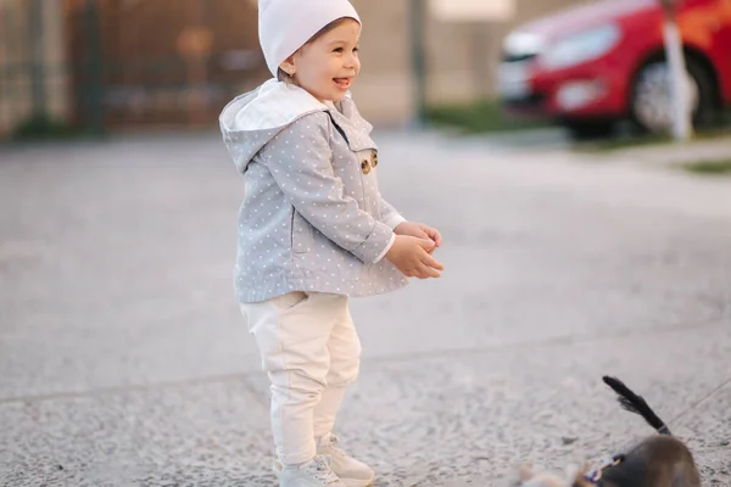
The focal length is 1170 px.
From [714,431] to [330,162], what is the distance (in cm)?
132

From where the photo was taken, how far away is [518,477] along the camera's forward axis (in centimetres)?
210

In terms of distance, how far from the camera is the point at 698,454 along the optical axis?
9.74 feet

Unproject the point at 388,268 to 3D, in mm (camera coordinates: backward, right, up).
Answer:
(-2756, 53, -59)

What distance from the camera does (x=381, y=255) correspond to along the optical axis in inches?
103

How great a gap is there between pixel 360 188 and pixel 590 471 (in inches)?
32.6

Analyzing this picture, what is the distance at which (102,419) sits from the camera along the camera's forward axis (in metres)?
3.52

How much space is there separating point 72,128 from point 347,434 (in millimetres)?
13334

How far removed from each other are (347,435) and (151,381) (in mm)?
886

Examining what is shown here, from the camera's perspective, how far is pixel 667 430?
248 centimetres

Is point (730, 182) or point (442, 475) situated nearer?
point (442, 475)

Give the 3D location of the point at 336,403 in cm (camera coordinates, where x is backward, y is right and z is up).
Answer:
(-286, -7, -39)

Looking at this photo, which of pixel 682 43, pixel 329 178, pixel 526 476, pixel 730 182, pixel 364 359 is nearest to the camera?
pixel 526 476

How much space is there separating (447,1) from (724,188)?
10996 millimetres

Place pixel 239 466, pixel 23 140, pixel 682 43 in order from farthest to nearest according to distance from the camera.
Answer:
pixel 23 140, pixel 682 43, pixel 239 466

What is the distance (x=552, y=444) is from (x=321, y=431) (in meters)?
0.69

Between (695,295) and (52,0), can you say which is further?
(52,0)

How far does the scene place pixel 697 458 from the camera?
2941mm

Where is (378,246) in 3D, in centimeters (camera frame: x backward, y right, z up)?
(-261, 3, -1)

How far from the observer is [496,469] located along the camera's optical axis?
9.82 ft

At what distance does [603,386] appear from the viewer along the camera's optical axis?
3.66 m

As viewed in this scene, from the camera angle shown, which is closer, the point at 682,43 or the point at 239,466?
the point at 239,466

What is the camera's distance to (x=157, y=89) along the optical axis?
15.9m
